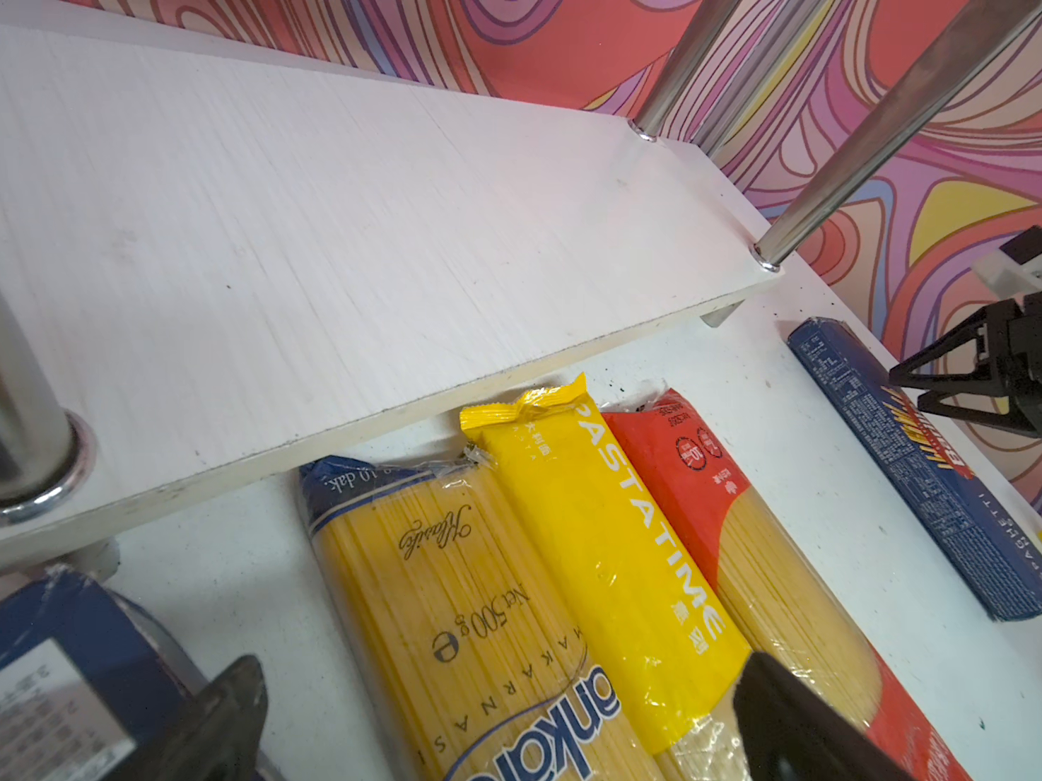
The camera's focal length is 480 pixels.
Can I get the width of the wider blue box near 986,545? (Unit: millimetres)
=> 58 mm.
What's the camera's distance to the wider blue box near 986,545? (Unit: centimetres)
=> 38.2 cm.
